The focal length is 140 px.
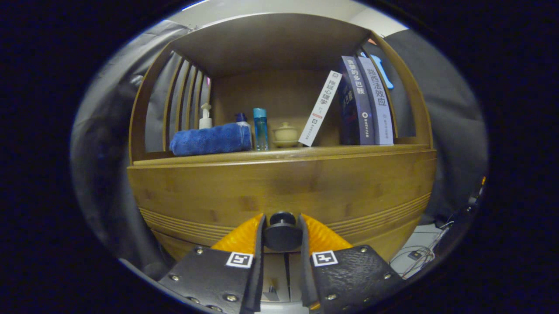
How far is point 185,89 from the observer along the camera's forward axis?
11.87 inches

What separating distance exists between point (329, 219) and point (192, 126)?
45.8cm

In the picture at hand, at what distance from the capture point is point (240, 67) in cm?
41.8

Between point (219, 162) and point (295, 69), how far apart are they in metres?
0.55

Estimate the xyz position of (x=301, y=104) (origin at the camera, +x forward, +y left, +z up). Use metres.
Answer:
(0.496, -0.072, 0.253)

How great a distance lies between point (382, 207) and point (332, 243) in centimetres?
14.2

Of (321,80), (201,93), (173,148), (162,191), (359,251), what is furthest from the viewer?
(321,80)

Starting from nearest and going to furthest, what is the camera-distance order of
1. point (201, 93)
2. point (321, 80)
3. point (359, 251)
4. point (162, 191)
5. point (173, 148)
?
1. point (359, 251)
2. point (162, 191)
3. point (173, 148)
4. point (201, 93)
5. point (321, 80)

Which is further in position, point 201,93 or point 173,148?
point 201,93

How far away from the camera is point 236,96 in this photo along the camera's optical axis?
48.2cm

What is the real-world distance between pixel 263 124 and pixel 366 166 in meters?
0.35

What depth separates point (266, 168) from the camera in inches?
6.45

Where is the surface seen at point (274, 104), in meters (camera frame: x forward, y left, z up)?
(0.494, 0.030, 0.251)

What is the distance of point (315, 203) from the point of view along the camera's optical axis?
170 mm

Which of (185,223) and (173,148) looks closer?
(185,223)

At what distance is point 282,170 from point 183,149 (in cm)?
21.4

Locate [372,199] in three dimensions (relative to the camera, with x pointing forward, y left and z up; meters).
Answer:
(0.169, -0.129, -0.061)

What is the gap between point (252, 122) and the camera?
0.50m

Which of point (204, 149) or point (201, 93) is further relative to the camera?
point (201, 93)

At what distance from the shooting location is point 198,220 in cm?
16.7

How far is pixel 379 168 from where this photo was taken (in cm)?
16.4

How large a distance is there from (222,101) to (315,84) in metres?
0.38

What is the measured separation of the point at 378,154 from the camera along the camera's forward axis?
0.16 meters
